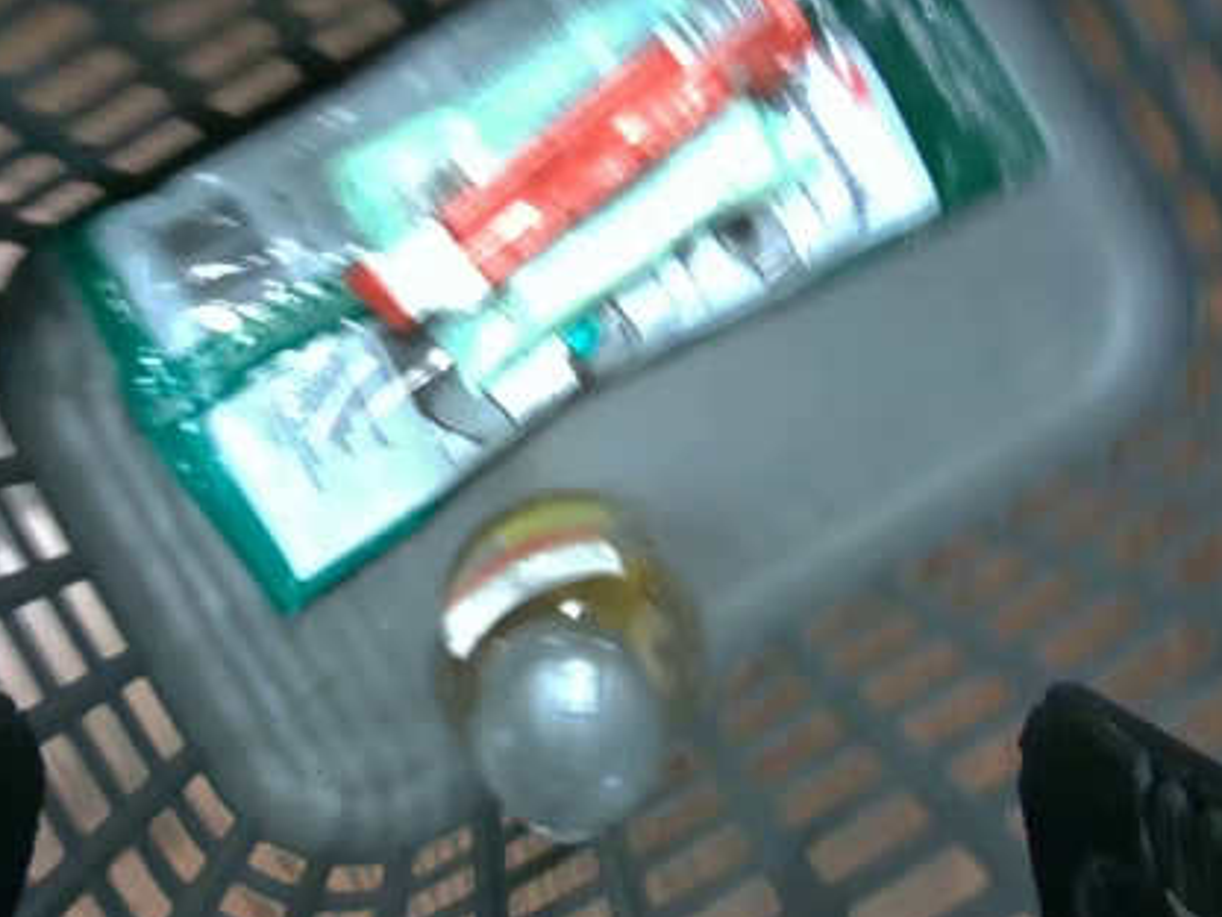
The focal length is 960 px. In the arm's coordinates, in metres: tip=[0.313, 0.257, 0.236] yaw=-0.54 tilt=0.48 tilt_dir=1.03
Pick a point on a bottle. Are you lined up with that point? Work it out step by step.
Bottle: at (571, 645)
Going straight down, the gripper lands at: (524, 602)
Error right in the image ≈ 0.008 m
Error up in the image ≈ -0.003 m
Image right, in the arm's axes = (cos(yaw), sin(yaw)) = (cos(-0.54), sin(-0.54)) = (0.858, -0.514)
Image up, in the arm's axes = (-sin(yaw), cos(yaw)) = (0.514, 0.858)
Move = error right × image right + error up × image up = 0.008 × (0.858, -0.514) + (-0.003) × (0.514, 0.858) = (0.005, -0.007) m
Goal = tip + move = (0.313, 0.257) + (0.005, -0.007) = (0.318, 0.250) m
Length of the move = √(0.005² + (-0.007)²) = 0.009 m
Lined up (within 0.02 m)? 0.009 < 0.02, so yes
